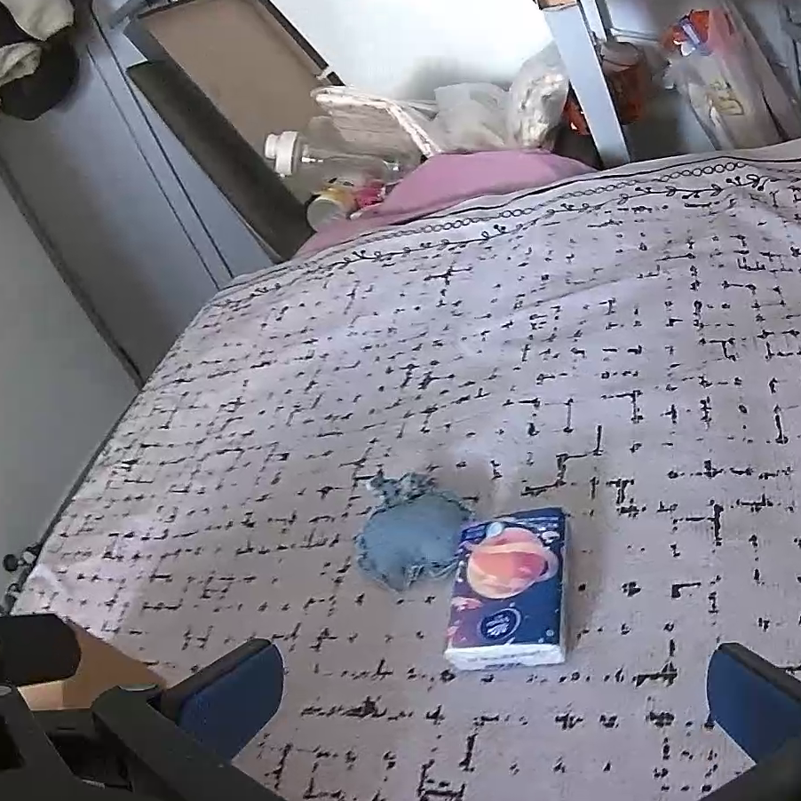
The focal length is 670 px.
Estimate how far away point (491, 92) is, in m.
0.88
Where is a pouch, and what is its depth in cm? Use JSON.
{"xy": [410, 543], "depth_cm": 33.9}
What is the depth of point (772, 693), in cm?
9.8
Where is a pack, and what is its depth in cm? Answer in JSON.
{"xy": [509, 599], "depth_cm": 28.5}
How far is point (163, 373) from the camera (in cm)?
65.6
